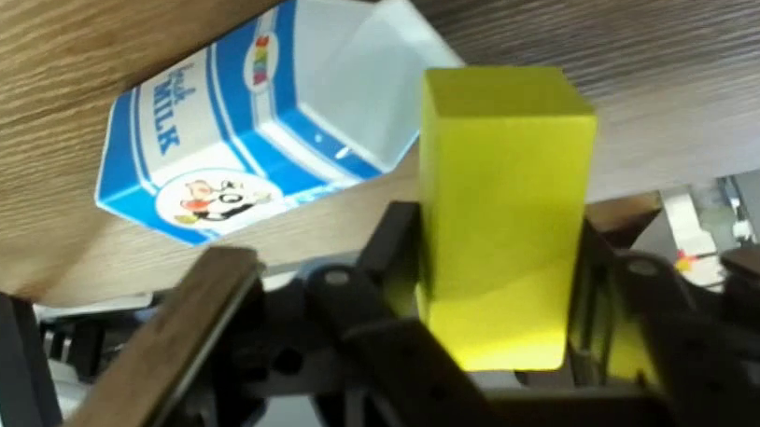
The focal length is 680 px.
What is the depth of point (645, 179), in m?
0.270
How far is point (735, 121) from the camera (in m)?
0.236
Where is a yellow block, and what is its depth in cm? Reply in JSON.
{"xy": [508, 204], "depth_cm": 13.5}
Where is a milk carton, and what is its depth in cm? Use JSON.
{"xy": [246, 130], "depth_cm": 16.7}
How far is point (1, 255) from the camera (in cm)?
32.6
